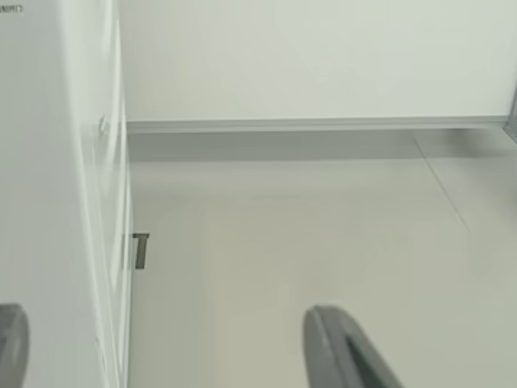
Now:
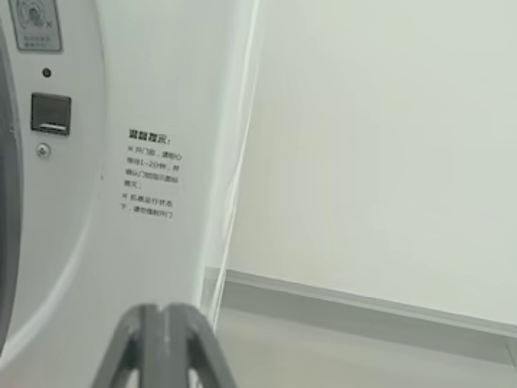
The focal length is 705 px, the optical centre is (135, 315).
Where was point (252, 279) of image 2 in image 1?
[155, 125]
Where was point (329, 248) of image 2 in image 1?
[223, 76]
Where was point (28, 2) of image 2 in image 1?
out of view
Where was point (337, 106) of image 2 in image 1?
out of view
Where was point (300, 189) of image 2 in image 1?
[182, 19]
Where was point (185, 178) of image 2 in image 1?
out of view
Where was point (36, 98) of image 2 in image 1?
out of view
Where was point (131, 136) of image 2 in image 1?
out of view
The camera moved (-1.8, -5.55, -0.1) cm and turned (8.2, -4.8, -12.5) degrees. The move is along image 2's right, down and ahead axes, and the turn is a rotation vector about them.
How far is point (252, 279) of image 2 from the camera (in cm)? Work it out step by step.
Match in image 1: (155, 125)
Lens distortion: small
With the camera's turn undone = (155, 125) rotated by (-8.2, 4.8, 12.5) degrees = (242, 243)
Disparity in y = 243 - 279 = -36 px
Pixels from centre = 243 - 315 = -72 px
Depth = (focal length * move down - pixels from centre * move ahead) / disparity = (705 * (-5.55) - (-72) * (-0.1)) / (-36) = (-3912.75 - 7.2) / (-36) = -3919.95 / (-36) = 108.9 cm
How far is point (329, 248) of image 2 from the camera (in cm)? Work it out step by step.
Match in image 1: (223, 76)
Lens distortion: small
With the camera's turn undone = (223, 76) rotated by (-8.2, 4.8, 12.5) degrees = (317, 211)
Disparity in y = 211 - 248 = -37 px
Pixels from centre = 211 - 315 = -104 px
Depth = (focal length * move down - pixels from centre * move ahead) / disparity = (705 * (-5.55) - (-104) * (-0.1)) / (-37) = (-3912.75 - 10.4) / (-37) = -3923.15 / (-37) = 106.0 cm
